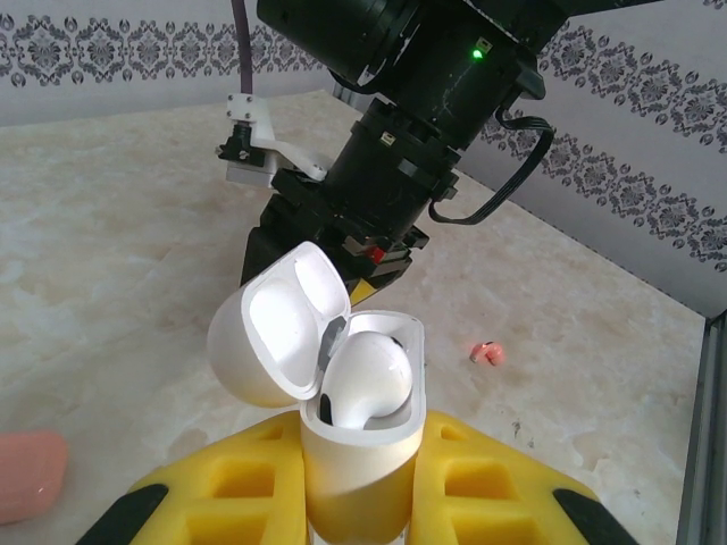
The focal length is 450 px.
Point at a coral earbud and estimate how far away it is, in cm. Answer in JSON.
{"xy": [489, 354], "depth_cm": 40.4}
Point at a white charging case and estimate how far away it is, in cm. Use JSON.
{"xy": [340, 500], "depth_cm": 7.2}
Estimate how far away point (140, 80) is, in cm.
56.8
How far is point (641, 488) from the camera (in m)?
0.346
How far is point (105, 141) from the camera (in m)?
0.502
